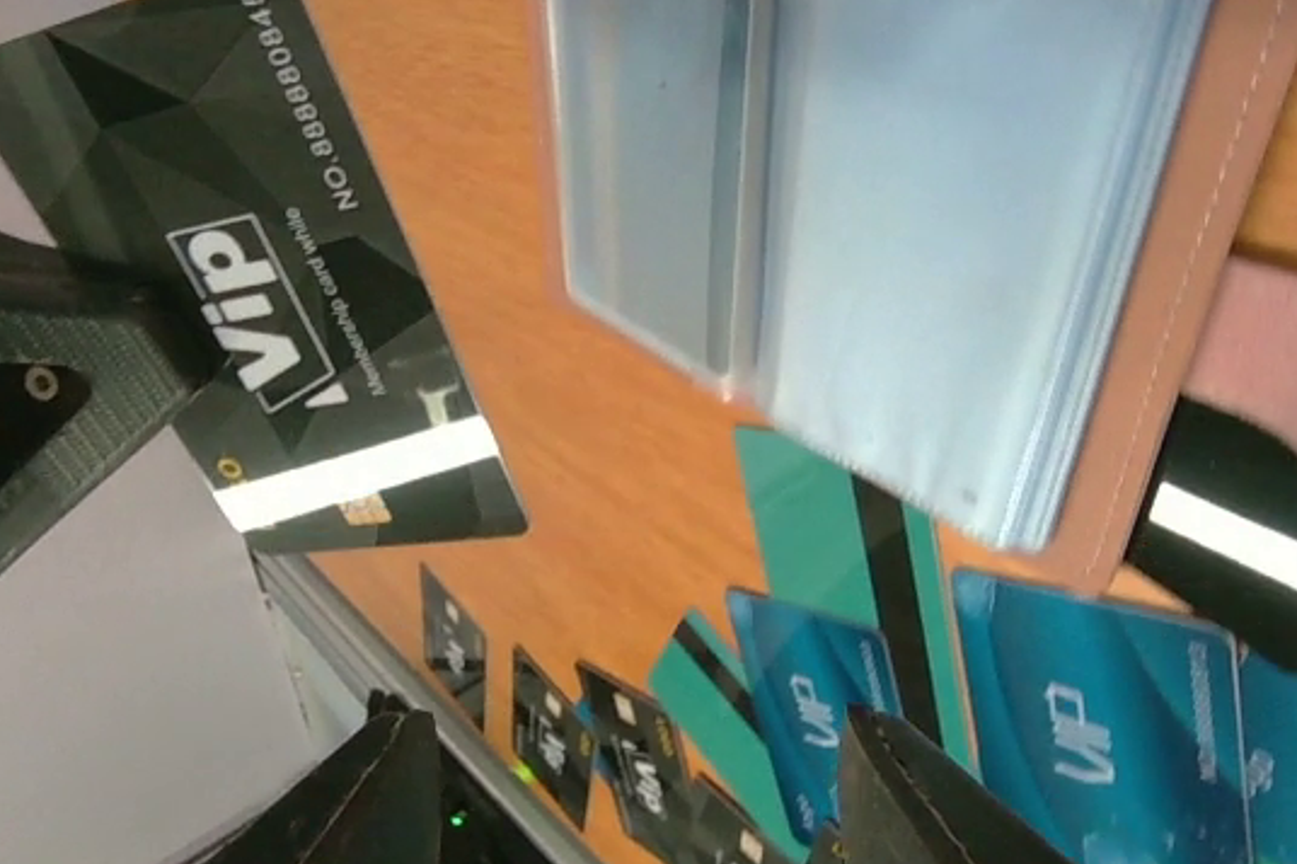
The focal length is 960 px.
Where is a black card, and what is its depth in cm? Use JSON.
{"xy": [173, 127], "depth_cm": 11.8}
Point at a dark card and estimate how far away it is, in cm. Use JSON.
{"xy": [652, 787], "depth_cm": 34.4}
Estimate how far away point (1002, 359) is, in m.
0.152
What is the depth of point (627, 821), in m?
0.374
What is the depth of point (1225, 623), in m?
0.151
